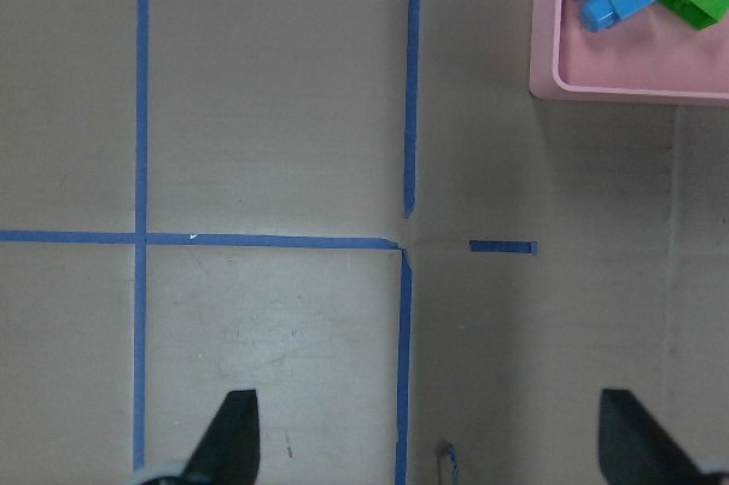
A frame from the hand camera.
> In the camera's picture, would you move the gripper up or down to point at the shallow pink plastic box near (647, 59)?
Up
> In which lateral direction, left or right, does the shallow pink plastic box near (647, 59) sit relative to the gripper?
Right
> How much reach is still needed along the approach axis to get level with the shallow pink plastic box near (647, 59) (centimetres)?
Roughly 35.6 cm
